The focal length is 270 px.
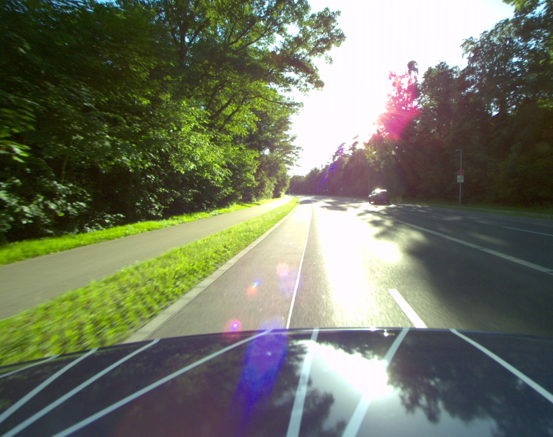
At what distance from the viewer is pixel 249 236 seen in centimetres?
1043

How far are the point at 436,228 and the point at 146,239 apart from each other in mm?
11447

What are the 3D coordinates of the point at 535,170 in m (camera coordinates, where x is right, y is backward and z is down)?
(17.93, -15.64, -3.27)

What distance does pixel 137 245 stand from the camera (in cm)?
981

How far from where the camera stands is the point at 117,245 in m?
9.97

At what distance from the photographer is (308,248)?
7.98 metres

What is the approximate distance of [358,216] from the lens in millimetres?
16418

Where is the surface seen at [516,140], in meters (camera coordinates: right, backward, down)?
(21.89, -20.62, -6.98)

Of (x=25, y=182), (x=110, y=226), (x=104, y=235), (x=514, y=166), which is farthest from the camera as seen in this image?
(x=514, y=166)

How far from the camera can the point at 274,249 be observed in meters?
8.25

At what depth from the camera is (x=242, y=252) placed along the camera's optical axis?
807 centimetres

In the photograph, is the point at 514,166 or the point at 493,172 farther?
the point at 493,172

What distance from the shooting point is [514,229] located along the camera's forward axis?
8.80m

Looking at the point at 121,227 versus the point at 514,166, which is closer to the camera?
the point at 121,227

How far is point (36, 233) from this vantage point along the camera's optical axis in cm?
965

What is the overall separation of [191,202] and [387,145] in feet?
117

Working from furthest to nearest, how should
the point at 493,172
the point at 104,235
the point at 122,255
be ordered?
the point at 493,172, the point at 104,235, the point at 122,255

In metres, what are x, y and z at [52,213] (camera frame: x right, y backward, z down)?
(-6.91, -9.58, -0.21)

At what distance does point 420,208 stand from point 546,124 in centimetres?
1270

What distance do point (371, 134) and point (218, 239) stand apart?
48.2 meters

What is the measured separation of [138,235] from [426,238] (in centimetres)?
1094

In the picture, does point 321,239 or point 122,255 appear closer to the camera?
point 122,255

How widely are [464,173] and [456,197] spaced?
6052 millimetres
